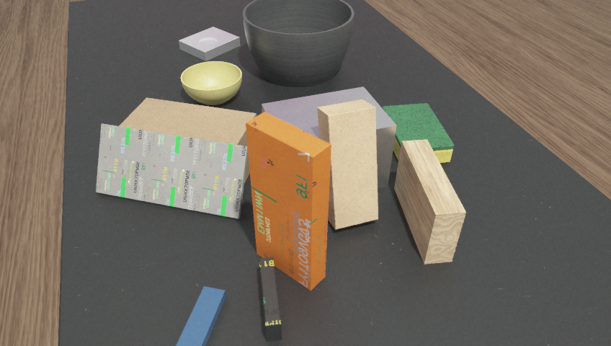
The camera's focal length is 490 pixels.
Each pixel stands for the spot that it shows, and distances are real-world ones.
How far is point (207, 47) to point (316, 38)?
8 inches.

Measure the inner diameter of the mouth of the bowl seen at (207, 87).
3 inches.

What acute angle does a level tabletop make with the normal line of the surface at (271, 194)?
0°.

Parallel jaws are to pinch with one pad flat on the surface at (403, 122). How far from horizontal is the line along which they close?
90°.

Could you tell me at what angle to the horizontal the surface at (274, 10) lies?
85°.

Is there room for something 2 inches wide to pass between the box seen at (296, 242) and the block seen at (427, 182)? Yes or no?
Yes.

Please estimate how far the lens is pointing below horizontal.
39°.

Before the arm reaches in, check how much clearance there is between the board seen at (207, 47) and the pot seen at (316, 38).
2 inches.

